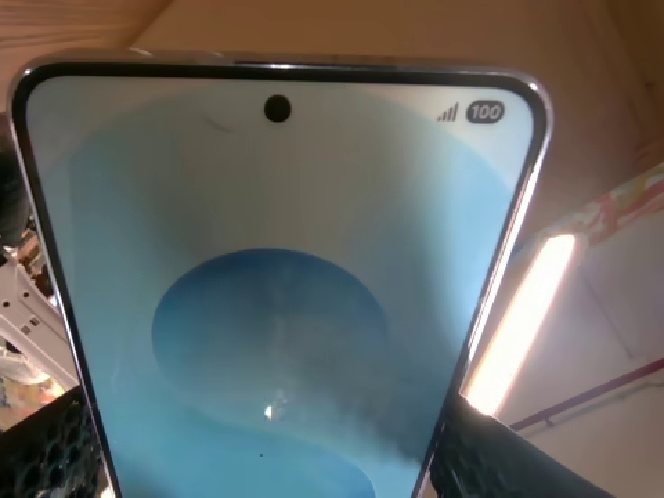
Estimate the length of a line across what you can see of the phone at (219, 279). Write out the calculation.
Physical span ≈ 7.2 cm
Edge pixels: (54, 279), (497, 279)
Apparent span = 497 − 54 = 443 px
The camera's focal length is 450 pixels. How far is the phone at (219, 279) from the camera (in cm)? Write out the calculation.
Depth = focal length × physical span ÷ apparent span = 450 × 7.2 ÷ 443 = 7.3 cm
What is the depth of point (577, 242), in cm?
297.5
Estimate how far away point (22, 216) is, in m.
1.604
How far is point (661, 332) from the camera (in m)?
2.293
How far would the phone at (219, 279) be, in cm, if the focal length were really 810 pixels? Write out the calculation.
Depth = focal length × physical span ÷ apparent span = 810 × 7.2 ÷ 443 = 13.2 cm
